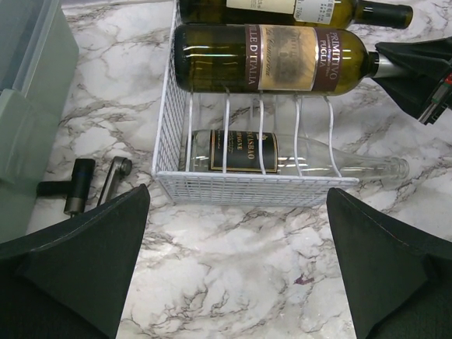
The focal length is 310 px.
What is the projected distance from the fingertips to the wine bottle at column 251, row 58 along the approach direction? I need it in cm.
Looks like 18.9 centimeters.
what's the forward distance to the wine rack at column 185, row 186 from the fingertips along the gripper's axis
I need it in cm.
About 10.0 centimeters, forward only.
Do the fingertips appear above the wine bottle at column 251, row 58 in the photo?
No.
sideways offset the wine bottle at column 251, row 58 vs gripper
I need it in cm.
Close to 0.7 centimeters to the right.
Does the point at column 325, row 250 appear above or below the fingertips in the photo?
The point at column 325, row 250 appears below the fingertips in the photo.
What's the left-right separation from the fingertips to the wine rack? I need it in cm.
Approximately 6.2 centimeters to the left.
